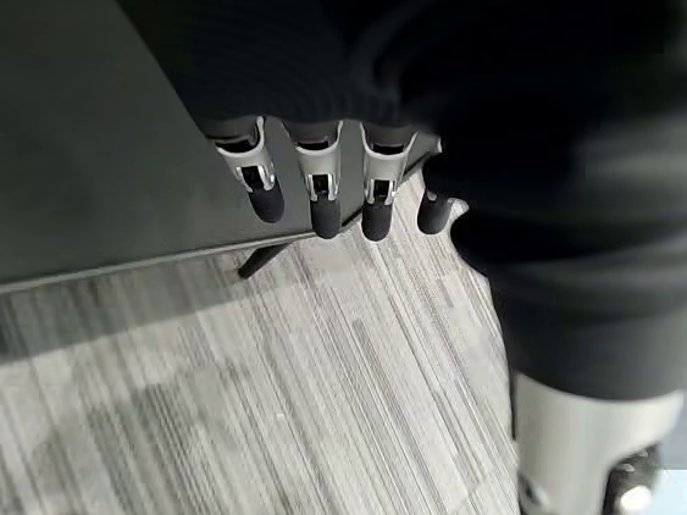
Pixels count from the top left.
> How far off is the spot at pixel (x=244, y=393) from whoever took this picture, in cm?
approx. 59.1 cm
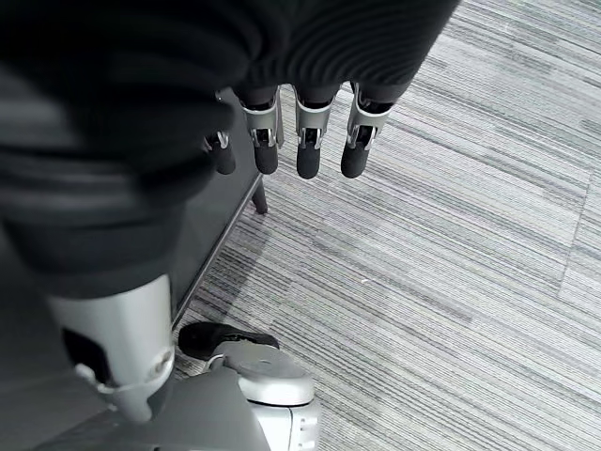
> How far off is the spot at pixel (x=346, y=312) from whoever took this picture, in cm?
approx. 55.5 cm
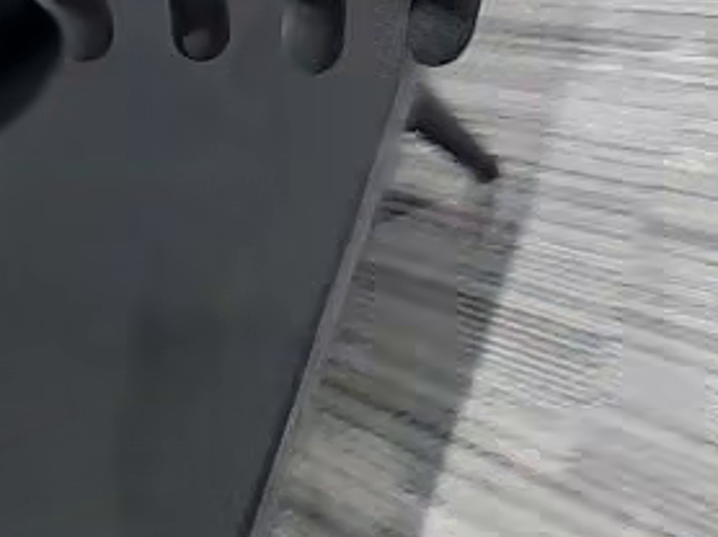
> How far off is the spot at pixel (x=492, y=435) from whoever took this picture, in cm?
approx. 66.5 cm
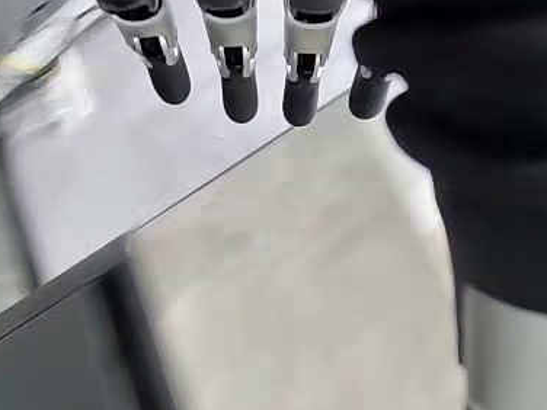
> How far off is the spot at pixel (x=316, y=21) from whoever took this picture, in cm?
approx. 12.0 cm
